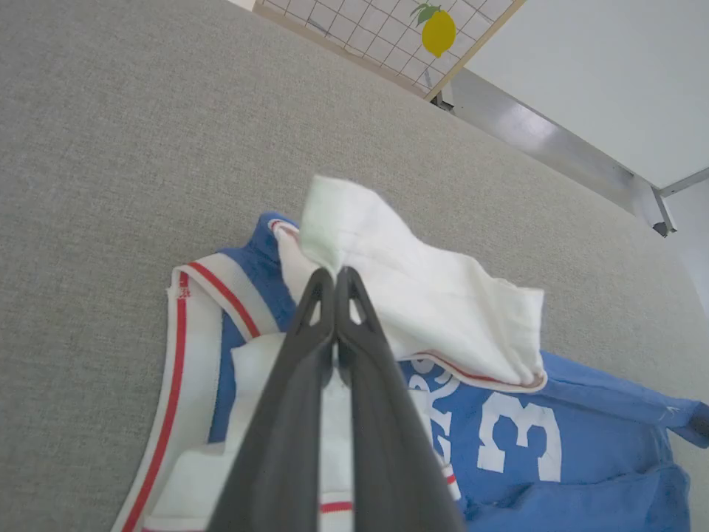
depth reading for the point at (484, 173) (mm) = 380
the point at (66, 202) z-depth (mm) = 170
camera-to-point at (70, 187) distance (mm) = 174
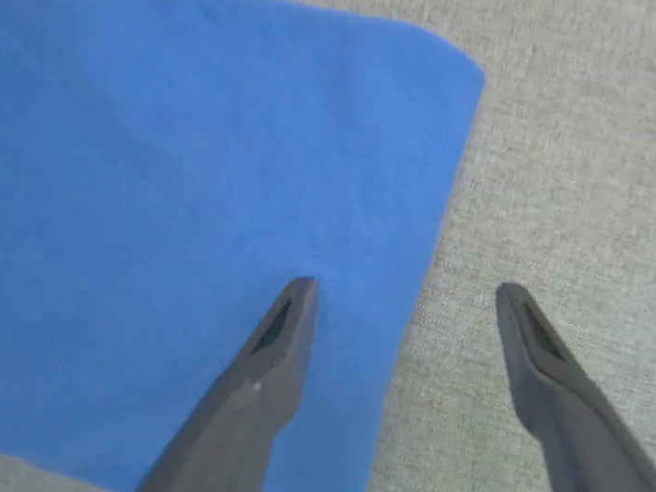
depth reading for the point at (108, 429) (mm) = 149
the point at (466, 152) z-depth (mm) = 140
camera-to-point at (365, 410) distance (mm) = 139
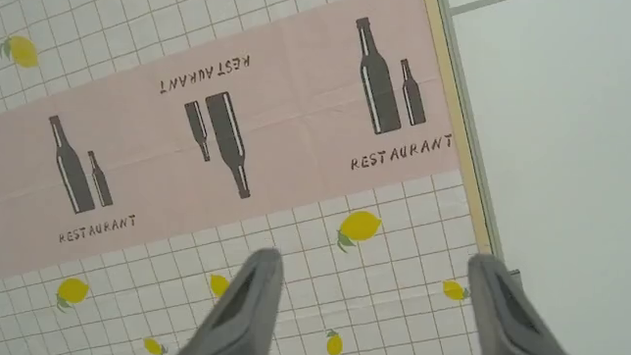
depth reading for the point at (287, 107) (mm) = 846
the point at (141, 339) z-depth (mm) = 963
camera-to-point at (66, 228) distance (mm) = 976
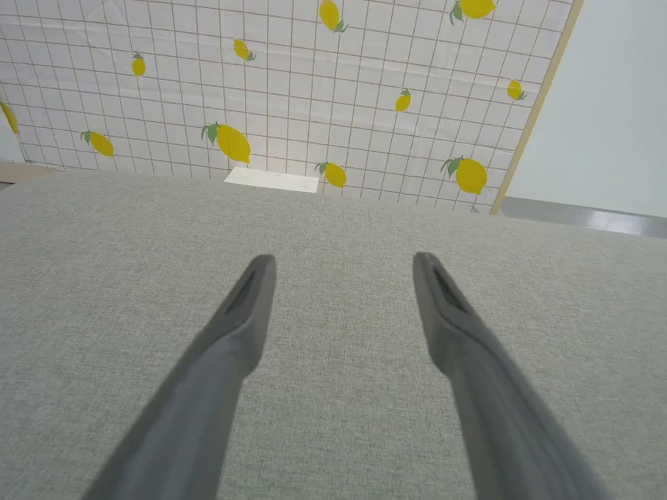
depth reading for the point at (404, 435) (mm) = 183
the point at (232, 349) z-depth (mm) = 76
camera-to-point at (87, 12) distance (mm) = 710
